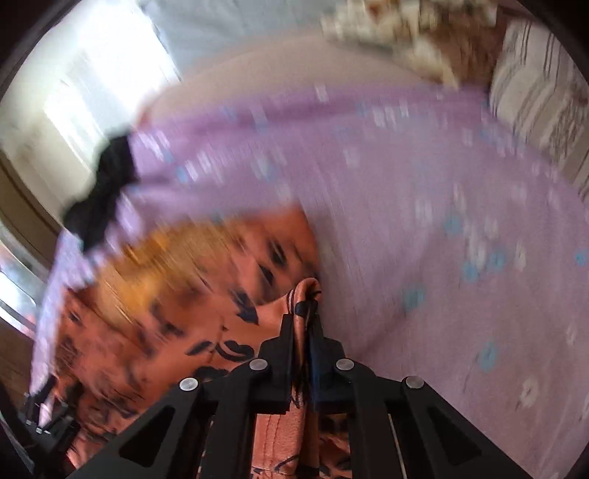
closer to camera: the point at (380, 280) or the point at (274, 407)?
It looks like the point at (274, 407) is nearer.
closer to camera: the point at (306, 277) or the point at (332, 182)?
It looks like the point at (306, 277) is nearer.
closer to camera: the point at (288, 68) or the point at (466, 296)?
It looks like the point at (466, 296) is nearer.
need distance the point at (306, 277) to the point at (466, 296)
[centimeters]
12.7 centimeters or so.
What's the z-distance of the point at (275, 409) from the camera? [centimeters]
Close to 6.6 centimeters.
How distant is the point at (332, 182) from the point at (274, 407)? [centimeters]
22.5 centimeters or so.
